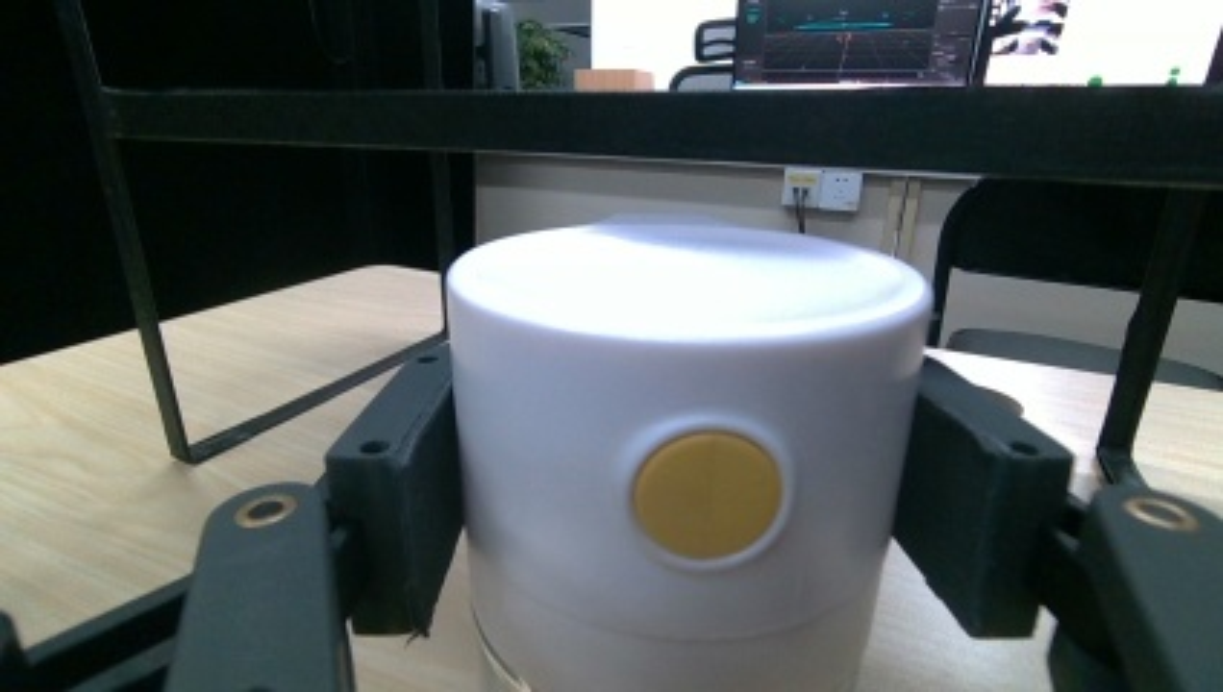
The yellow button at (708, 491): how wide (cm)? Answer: 1.5
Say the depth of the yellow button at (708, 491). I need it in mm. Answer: 64
